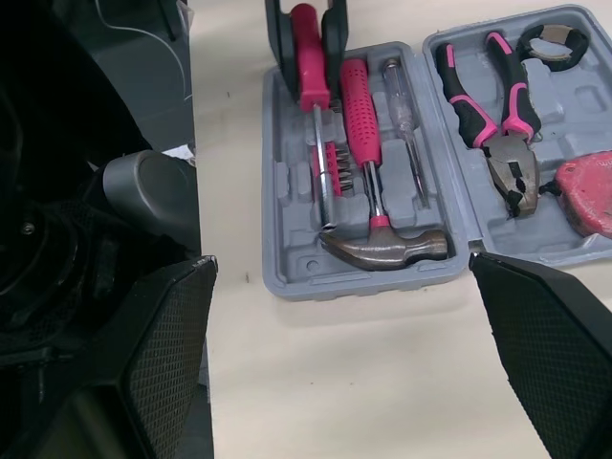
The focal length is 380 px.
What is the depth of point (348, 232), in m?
0.246
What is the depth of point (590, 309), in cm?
6.5
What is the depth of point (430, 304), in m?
0.224
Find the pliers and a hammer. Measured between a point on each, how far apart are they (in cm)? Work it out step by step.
Pliers: pixel (513, 164), depth ≈ 23.0 cm
Hammer: pixel (385, 252), depth ≈ 22.9 cm
Offset across the image ≈ 9.6 cm
Depth offset = 23.0 − 22.9 = 0.1 cm
Total distance = √(offset across the image² + depth offset²) = √(9.6² + 0.1²) = 9.6 cm
